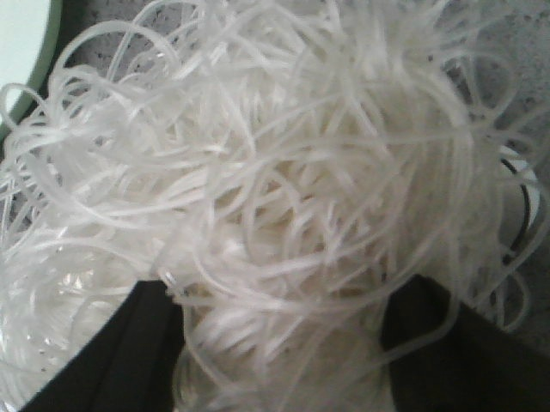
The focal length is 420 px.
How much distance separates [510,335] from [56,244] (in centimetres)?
14.6

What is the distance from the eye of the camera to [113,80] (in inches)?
7.42

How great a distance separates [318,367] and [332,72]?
9.1 centimetres

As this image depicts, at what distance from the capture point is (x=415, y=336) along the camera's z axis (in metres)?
0.107

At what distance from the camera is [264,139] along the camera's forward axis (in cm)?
14.0

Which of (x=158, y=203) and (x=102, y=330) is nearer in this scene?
(x=102, y=330)

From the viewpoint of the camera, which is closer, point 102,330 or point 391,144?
point 102,330

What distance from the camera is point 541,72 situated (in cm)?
17.1

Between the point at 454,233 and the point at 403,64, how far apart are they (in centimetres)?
5.7

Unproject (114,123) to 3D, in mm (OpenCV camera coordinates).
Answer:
(-53, -24, 142)

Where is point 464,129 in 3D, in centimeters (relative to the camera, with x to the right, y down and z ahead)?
(6.3, -2.2, 14.0)

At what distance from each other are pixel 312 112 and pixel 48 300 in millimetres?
116

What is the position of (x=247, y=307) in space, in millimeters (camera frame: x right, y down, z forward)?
(-8, 34, 129)

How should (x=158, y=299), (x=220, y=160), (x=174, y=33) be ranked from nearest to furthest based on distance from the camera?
(x=158, y=299) → (x=220, y=160) → (x=174, y=33)

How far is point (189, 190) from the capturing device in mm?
146

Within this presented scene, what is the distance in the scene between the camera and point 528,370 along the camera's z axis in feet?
0.272

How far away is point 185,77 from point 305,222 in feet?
0.215

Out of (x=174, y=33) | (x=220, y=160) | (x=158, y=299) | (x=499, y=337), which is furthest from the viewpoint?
(x=174, y=33)

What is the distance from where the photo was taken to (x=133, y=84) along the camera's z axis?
0.170 metres

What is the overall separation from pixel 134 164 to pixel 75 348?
0.203 ft

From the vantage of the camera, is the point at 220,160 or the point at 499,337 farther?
the point at 220,160

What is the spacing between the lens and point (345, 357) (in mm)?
125

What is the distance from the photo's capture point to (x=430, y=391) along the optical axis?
10.3 cm
